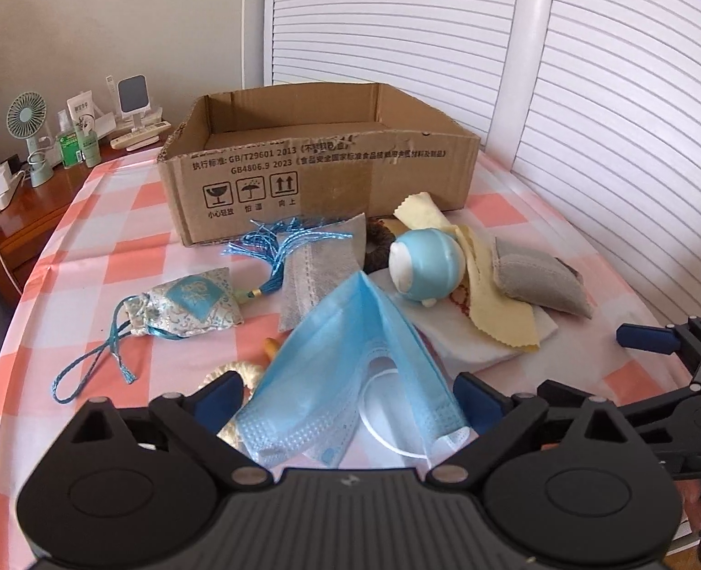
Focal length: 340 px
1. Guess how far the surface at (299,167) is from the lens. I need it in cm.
22.6 cm
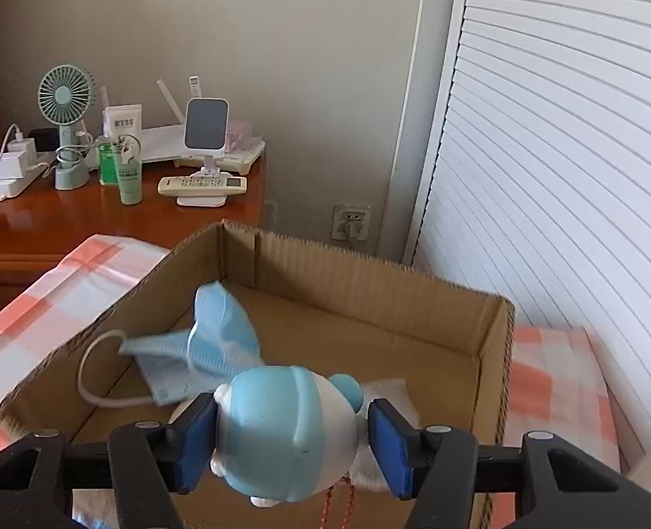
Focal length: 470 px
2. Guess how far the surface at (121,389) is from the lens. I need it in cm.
28.8 cm
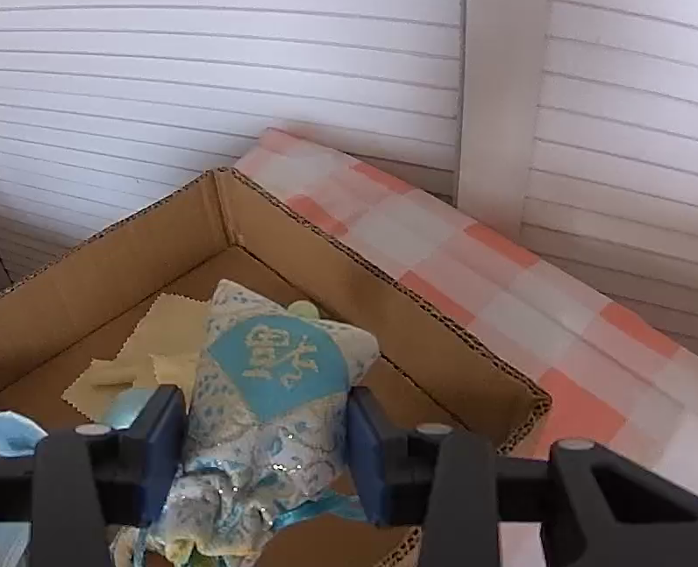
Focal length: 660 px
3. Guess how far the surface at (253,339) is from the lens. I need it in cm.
14.4 cm
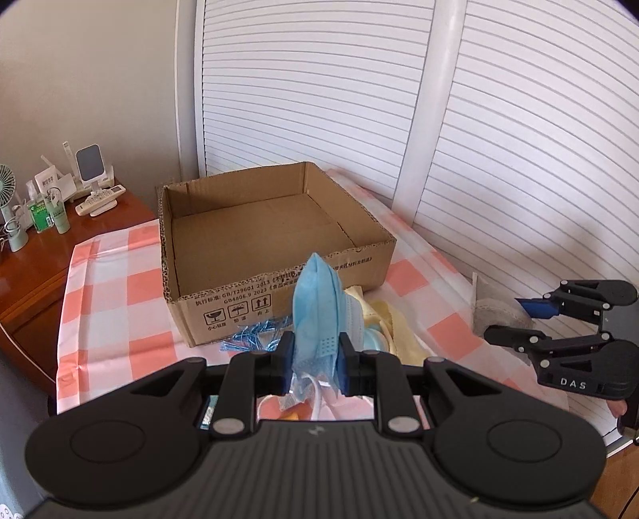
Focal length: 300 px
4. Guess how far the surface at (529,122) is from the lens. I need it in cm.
31.1 cm
